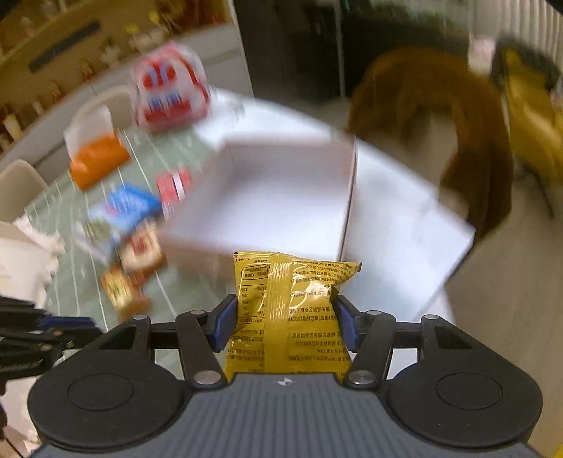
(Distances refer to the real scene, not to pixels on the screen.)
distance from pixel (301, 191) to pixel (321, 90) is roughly 2216 millimeters
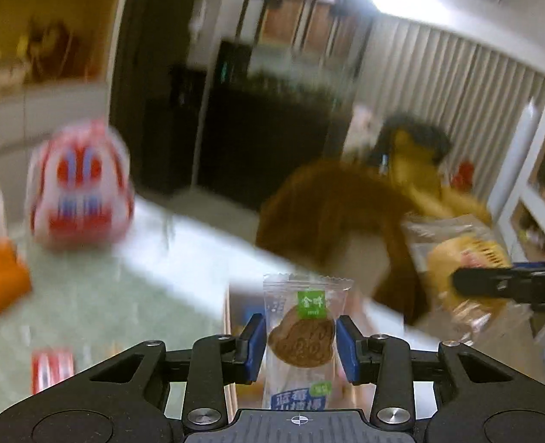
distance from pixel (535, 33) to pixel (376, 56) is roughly 2379 millimeters
